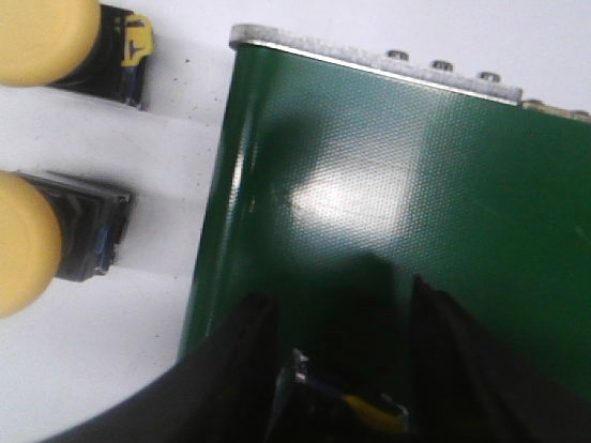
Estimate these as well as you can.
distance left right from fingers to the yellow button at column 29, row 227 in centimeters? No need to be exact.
Left: 8 cm.
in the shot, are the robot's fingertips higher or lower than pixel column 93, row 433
Higher.
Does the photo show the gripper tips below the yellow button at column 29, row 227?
Yes.
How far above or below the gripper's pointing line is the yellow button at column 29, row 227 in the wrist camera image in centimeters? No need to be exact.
Up: 2 cm.
